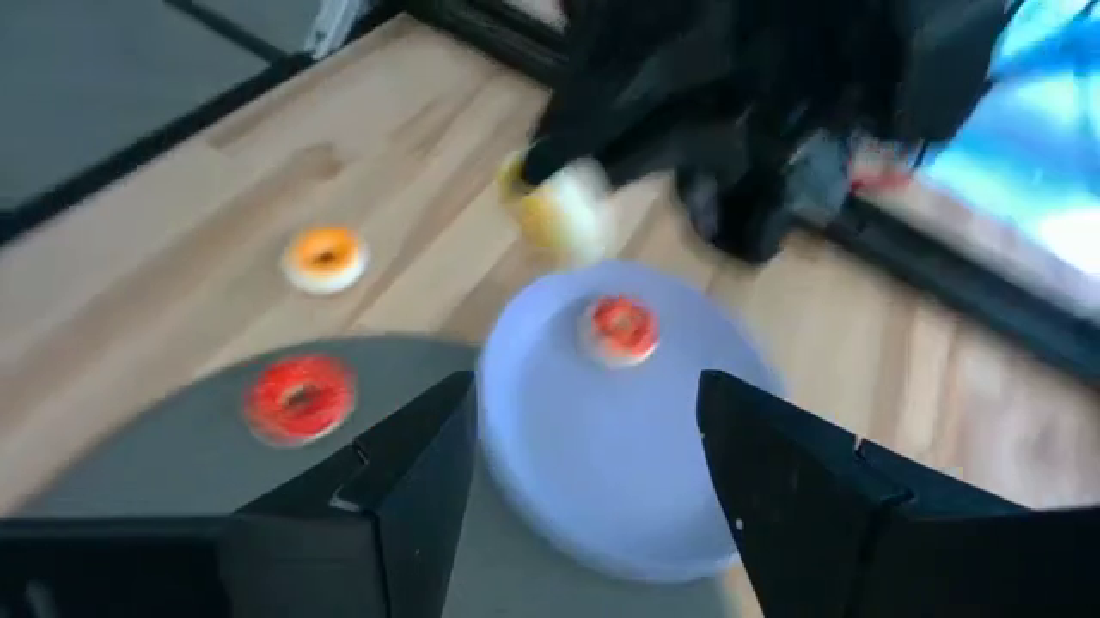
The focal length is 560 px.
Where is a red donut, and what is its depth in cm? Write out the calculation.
Position in the image: (619, 327)
Edge pixels: (592, 303), (647, 358)
Size in the image = √((647 − 592)² + (358 − 303)²) = 78 px
Physical size ≈ 5.0 cm
Depth = focal length × physical size ÷ size in the image = 560 × 5.0 ÷ 78 = 35.9 cm
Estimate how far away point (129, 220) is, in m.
0.348
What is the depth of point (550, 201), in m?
0.160
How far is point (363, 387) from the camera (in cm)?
32.3
